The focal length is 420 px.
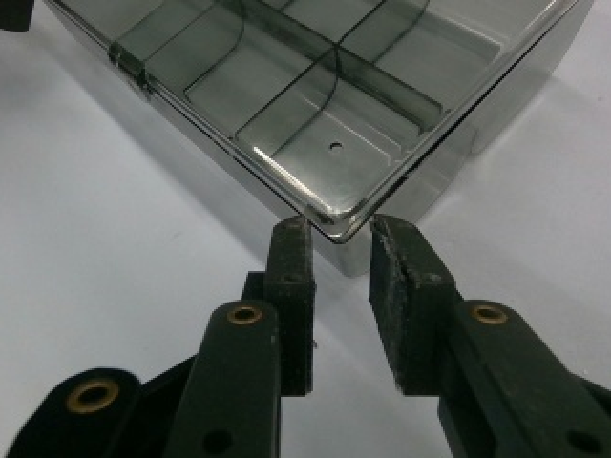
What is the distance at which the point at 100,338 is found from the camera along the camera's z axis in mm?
152

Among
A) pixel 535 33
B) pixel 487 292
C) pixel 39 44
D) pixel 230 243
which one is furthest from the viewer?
pixel 39 44

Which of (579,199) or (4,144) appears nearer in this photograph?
(579,199)

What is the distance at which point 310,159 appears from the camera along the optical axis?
0.164m

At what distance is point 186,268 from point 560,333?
0.128 m

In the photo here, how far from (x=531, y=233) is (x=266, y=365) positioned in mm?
118

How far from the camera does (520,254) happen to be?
137 mm

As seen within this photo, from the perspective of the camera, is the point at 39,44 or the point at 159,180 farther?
the point at 39,44

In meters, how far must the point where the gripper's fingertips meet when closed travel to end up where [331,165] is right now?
0.058

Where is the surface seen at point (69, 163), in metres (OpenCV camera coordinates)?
(-0.108, -0.030, 0.189)

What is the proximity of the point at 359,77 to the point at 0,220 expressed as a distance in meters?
0.167

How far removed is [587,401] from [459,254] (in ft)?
0.299

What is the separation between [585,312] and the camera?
0.414ft

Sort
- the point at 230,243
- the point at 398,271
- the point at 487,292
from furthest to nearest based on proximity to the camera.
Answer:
the point at 230,243 → the point at 487,292 → the point at 398,271

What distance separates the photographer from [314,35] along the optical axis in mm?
158

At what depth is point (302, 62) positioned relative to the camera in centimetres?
17.6

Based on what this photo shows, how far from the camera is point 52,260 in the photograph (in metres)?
0.170

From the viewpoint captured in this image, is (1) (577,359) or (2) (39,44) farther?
(2) (39,44)

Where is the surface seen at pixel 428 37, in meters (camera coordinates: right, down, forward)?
(0.053, -0.082, 0.177)

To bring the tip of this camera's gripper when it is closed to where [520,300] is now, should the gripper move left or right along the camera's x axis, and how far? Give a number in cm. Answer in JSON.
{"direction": "right", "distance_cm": 5.9}

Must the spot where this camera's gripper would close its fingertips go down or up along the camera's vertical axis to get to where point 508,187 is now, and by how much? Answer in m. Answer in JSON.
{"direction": "up", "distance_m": 0.021}

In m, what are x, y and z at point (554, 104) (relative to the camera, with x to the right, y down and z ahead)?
(0.096, -0.048, 0.157)

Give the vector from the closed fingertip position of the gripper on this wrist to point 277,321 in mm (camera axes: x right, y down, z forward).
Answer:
(-14, 8, -47)

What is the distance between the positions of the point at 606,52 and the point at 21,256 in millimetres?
252

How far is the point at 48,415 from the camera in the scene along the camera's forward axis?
52 mm

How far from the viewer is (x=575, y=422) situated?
49 mm
